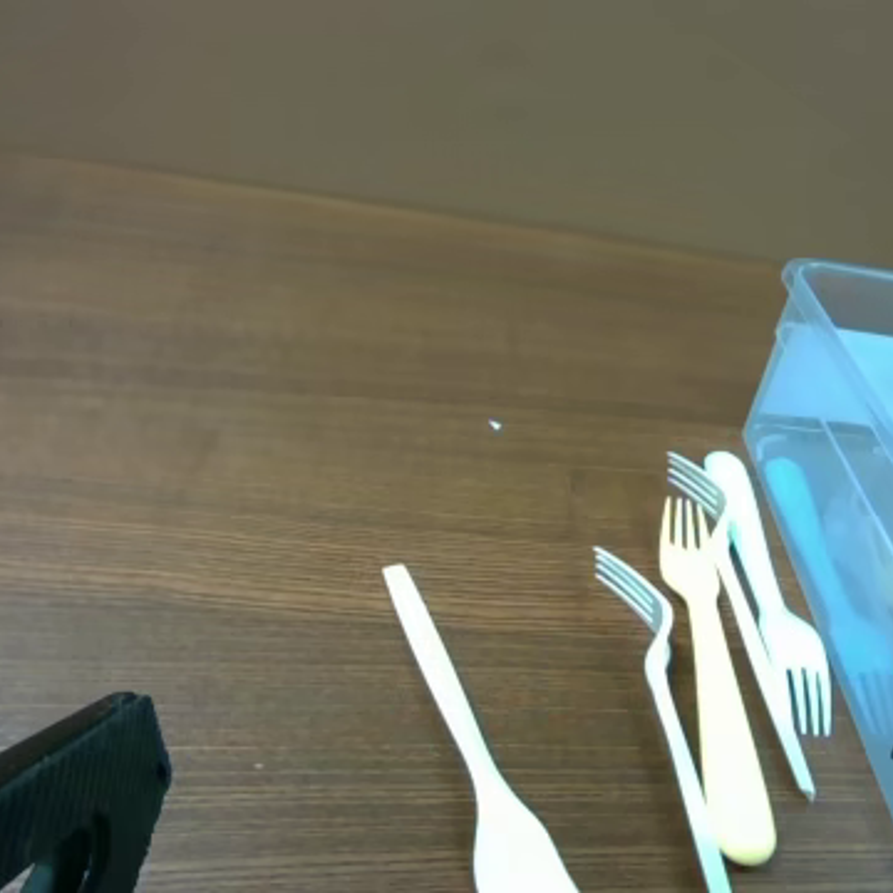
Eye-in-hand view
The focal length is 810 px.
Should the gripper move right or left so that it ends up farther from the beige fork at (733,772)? left
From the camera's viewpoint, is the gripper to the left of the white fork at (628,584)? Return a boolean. True
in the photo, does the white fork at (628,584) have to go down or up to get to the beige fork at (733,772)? down
